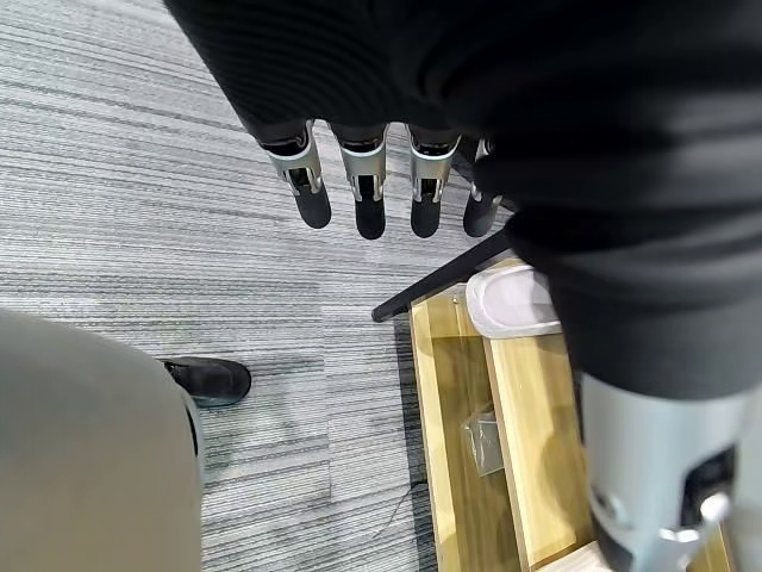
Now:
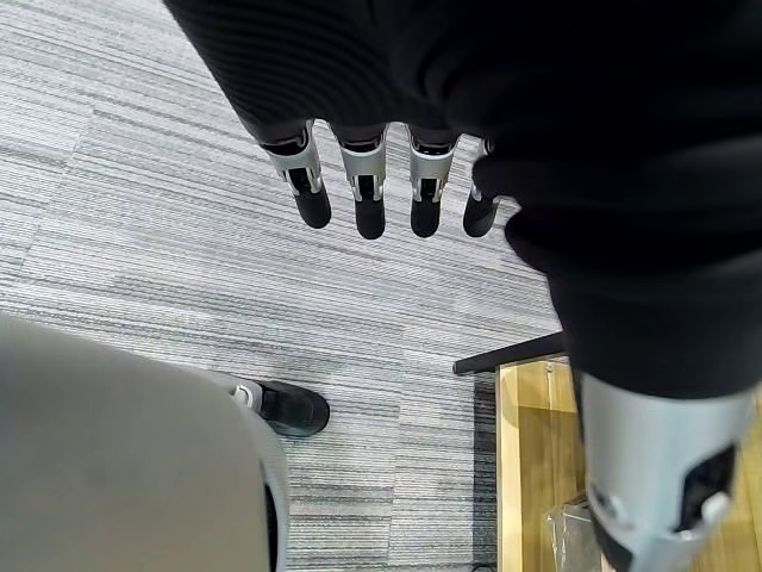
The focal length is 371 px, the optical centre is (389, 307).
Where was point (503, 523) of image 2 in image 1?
[428, 441]
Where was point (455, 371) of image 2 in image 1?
[374, 318]
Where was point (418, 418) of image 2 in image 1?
[343, 368]
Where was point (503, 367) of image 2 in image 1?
[413, 305]
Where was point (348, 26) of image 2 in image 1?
on the gripper
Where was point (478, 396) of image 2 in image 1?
[398, 337]
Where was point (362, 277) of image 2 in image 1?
[265, 239]
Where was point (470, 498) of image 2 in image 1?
[402, 428]
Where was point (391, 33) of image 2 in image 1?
on the gripper
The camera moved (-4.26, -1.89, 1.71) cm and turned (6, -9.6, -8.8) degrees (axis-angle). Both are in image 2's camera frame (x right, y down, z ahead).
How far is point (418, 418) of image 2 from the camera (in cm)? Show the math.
Match in image 1: (343, 368)
Lens distortion: small
Corrected for the turn = (343, 368) rotated by (-6, 9.6, 8.8) degrees = (393, 405)
Shift in x = 393 - 418 = -25 px
Pixels from centre = 393 - 389 = 4 px
Depth = (focal length * move right - pixels from centre * move ahead) / shift = (371 * (-4.26) - 4 * 1.71) / (-25) = (-1580.46 - 6.84) / (-25) = -1587.3 / (-25) = 63.5 cm
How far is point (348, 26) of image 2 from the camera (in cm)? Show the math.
Match in image 1: it moves with the camera, so can't triangulate
Depth by eye ≈ 6.4 cm
